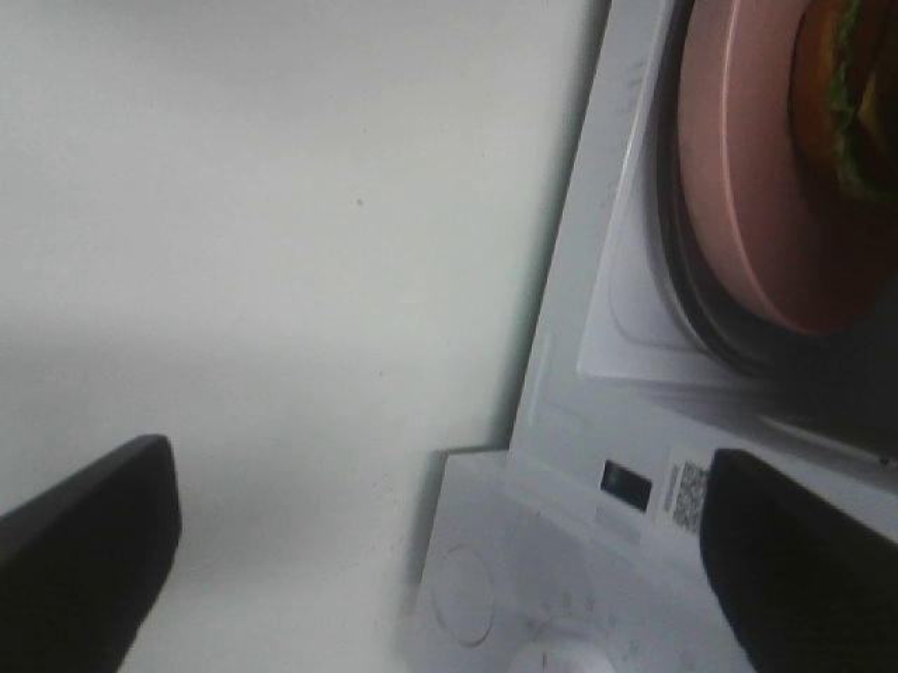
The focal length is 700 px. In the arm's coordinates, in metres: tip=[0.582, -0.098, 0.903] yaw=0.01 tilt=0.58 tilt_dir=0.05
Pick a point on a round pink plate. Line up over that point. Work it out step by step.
Round pink plate: at (808, 265)
Going straight down, the gripper lands at: (201, 280)
Offset right in the picture ≈ 0.258 m
Offset up in the picture ≈ -0.019 m (measured in the arm's xy plane; from this camera angle, the point appears above the landing spot)
Picture right, in the arm's axes = (cos(yaw), sin(yaw)) = (cos(0.01), sin(0.01)) = (1.000, 0.010)
Picture up, in the arm's axes = (-sin(yaw), cos(yaw)) = (-0.010, 1.000)
Move = offset right × picture right + offset up × picture up = 0.258 × (1.000, 0.010) + (-0.019) × (-0.010, 1.000) = (0.258, -0.016) m
Goal = tip + move = (0.582, -0.098) + (0.258, -0.016) = (0.840, -0.114) m
Length of the move = √(0.258² + (-0.016)²) = 0.258 m
Lined up already (within 0.02 m)? 0.258 ≥ 0.02, so no
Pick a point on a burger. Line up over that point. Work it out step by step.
Burger: at (843, 98)
Going straight down, the gripper lands at: (201, 280)
Offset right in the picture ≈ 0.252 m
Offset up in the picture ≈ 0.056 m
Picture right, in the arm's axes = (cos(yaw), sin(yaw)) = (cos(0.01), sin(0.01)) = (1.000, 0.010)
Picture up, in the arm's axes = (-sin(yaw), cos(yaw)) = (-0.010, 1.000)
Move = offset right × picture right + offset up × picture up = 0.252 × (1.000, 0.010) + 0.056 × (-0.010, 1.000) = (0.251, 0.059) m
Goal = tip + move = (0.582, -0.098) + (0.251, 0.059) = (0.833, -0.039) m
Length of the move = √(0.251² + 0.059²) = 0.258 m
Lined up already (within 0.02 m)? 0.258 ≥ 0.02, so no
